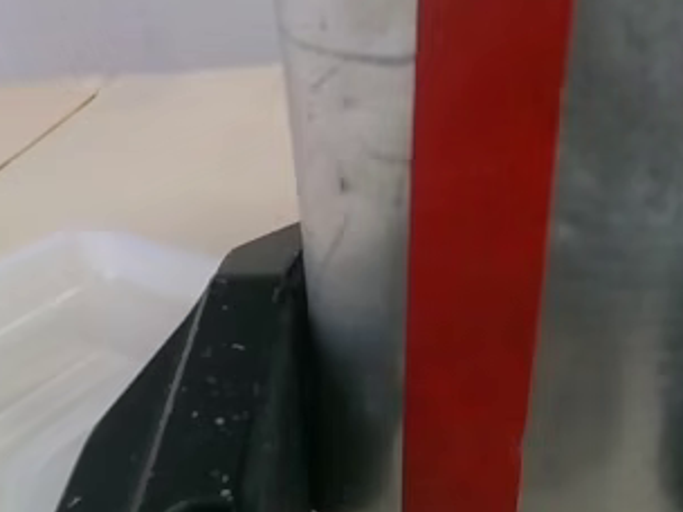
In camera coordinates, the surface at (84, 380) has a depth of 269 mm.
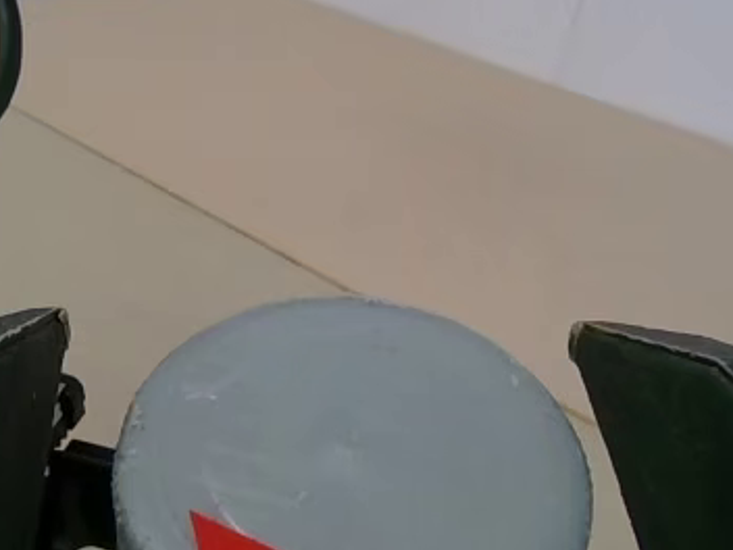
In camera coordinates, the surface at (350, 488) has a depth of 79 mm.
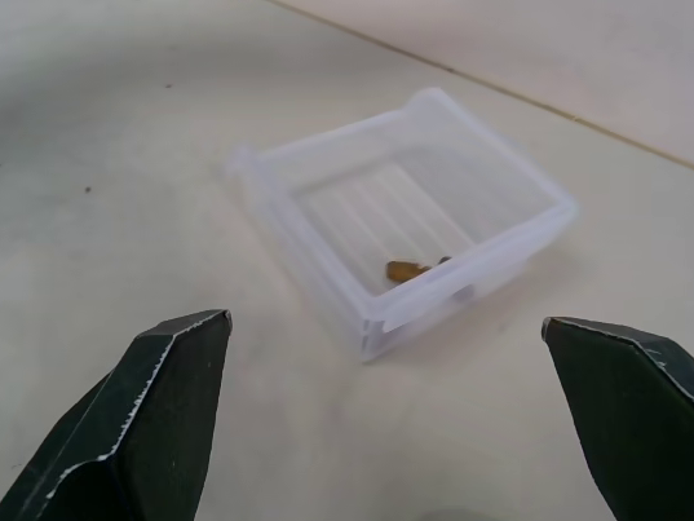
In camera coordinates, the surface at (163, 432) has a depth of 67 mm.
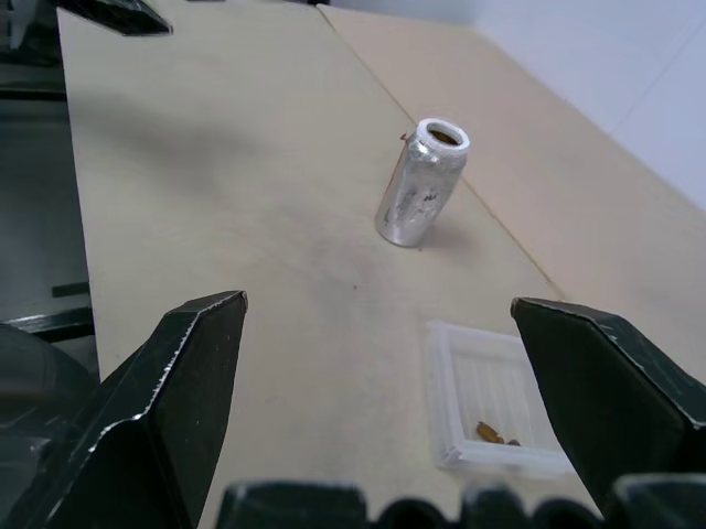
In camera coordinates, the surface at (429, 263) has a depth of 375 mm.
